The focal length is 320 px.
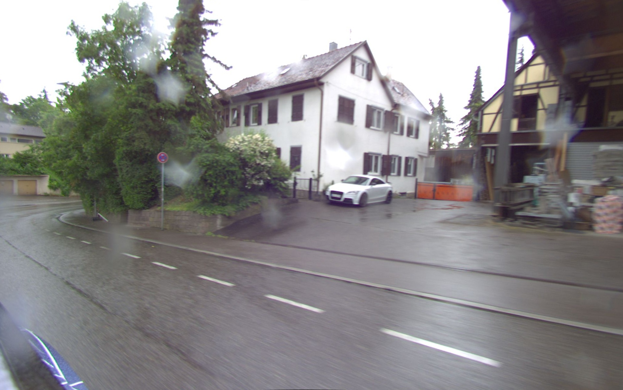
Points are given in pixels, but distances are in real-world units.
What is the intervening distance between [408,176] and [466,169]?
9.52 metres

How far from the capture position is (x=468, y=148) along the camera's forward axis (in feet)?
93.2

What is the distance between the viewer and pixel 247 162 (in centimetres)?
1298

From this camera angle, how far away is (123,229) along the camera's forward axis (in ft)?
47.7

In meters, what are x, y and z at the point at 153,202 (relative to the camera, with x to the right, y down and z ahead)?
(-7.39, 0.43, 15.59)

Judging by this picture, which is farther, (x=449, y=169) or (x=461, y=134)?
(x=461, y=134)

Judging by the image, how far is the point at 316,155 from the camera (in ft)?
52.4

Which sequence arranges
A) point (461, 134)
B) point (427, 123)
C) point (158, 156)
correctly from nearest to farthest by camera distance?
point (158, 156) → point (427, 123) → point (461, 134)

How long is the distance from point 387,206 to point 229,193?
696 cm

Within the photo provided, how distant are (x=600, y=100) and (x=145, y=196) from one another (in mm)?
26915

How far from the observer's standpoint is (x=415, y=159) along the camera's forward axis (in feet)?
75.2

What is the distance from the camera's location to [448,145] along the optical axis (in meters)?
35.8

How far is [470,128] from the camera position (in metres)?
32.7

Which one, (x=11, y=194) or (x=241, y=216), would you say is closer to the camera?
(x=241, y=216)

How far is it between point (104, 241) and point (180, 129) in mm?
5921

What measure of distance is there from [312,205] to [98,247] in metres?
7.91

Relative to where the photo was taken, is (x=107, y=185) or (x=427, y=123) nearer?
(x=107, y=185)

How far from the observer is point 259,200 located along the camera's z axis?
13.2 meters

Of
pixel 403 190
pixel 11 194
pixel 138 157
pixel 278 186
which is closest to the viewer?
pixel 278 186

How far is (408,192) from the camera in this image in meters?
22.4

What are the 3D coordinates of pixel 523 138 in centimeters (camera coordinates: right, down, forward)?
(1250, -310, 1870)

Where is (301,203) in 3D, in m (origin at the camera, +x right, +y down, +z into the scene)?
(-0.23, 0.42, 14.39)

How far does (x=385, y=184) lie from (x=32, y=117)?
2999 inches
